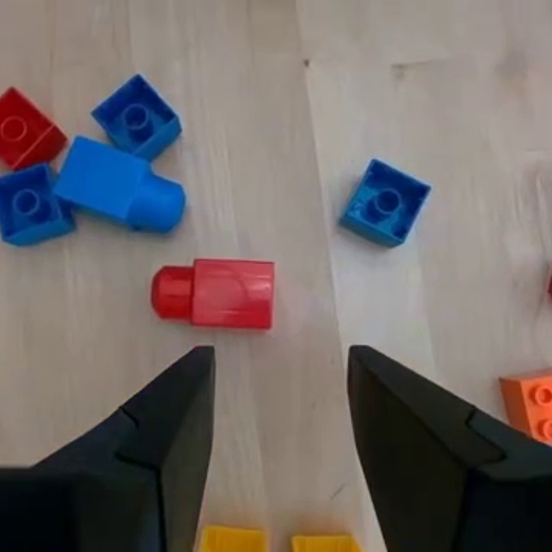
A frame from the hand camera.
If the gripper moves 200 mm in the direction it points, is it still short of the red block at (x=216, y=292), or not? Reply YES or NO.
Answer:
NO.
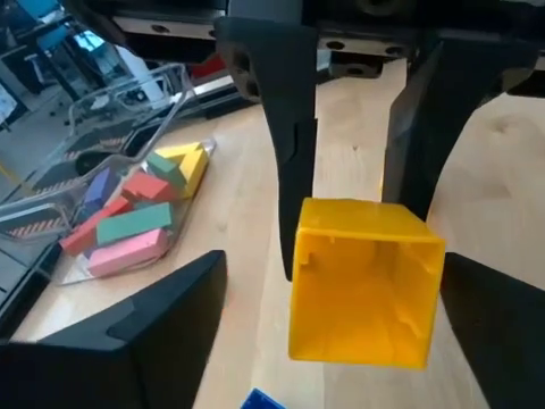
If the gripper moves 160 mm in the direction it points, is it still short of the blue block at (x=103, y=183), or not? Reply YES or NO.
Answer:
YES.
